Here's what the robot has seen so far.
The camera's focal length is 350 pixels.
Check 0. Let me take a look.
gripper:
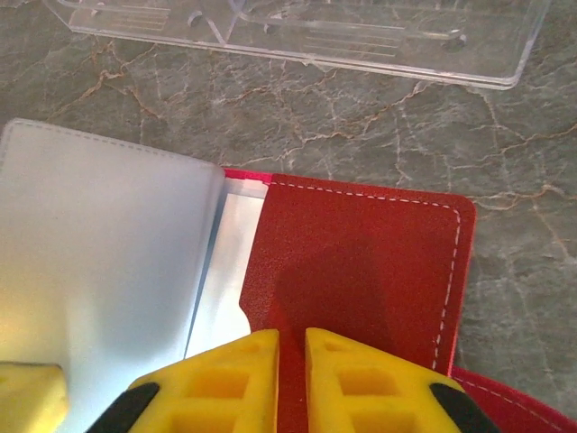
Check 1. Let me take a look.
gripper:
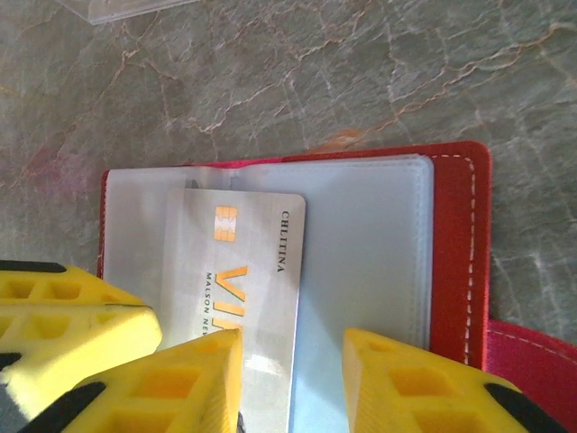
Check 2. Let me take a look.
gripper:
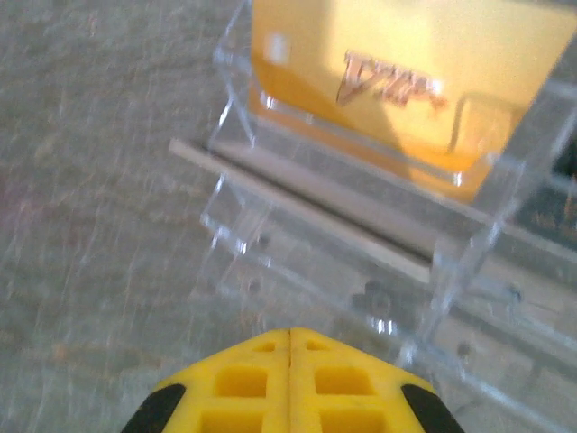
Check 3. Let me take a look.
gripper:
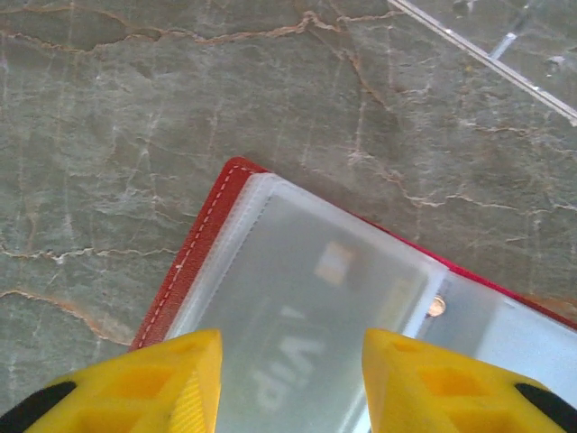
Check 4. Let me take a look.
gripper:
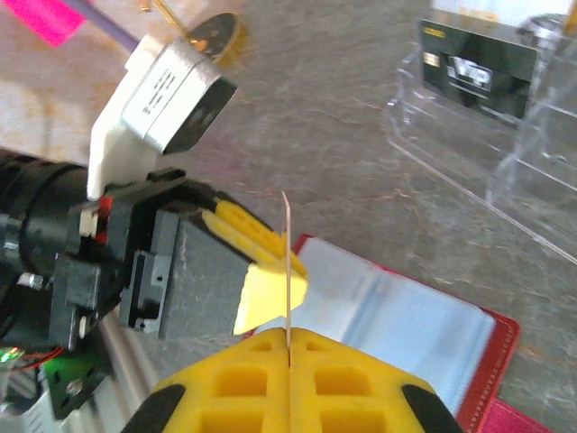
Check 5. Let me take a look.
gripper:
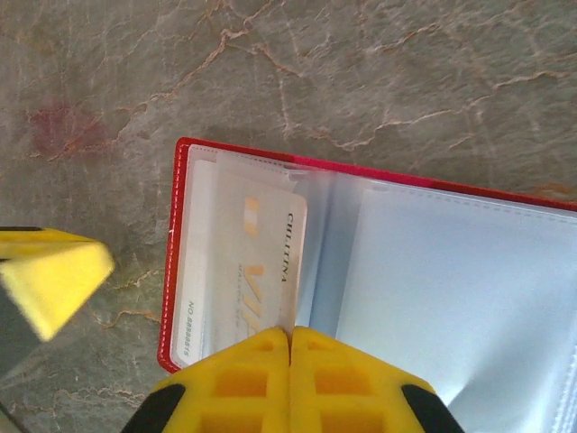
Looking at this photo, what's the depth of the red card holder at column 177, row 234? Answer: 151 millimetres from the camera.
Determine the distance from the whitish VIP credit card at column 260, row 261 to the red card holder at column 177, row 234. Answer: Looks like 58 millimetres.
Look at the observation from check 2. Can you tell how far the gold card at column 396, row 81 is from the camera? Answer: It's about 101 millimetres away.
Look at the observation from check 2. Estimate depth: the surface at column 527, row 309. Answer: Close to 157 millimetres.
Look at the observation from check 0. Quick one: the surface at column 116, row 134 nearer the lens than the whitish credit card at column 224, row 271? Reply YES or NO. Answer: NO
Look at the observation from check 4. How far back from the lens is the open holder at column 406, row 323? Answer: Roughly 211 millimetres.
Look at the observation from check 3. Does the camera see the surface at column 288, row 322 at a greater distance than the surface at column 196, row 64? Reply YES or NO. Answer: NO
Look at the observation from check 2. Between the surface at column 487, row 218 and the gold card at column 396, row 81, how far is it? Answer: Around 49 millimetres.
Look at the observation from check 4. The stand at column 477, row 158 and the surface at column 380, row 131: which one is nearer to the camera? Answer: The stand at column 477, row 158 is closer.
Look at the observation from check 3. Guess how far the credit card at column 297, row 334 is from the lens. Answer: Its depth is about 105 millimetres.
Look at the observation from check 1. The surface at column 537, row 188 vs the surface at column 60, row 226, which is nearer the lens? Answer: Pretty sure it's the surface at column 537, row 188.
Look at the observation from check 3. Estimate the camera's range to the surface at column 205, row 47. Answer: That's 128 millimetres.
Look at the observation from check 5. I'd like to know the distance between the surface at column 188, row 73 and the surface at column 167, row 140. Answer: Close to 32 millimetres.
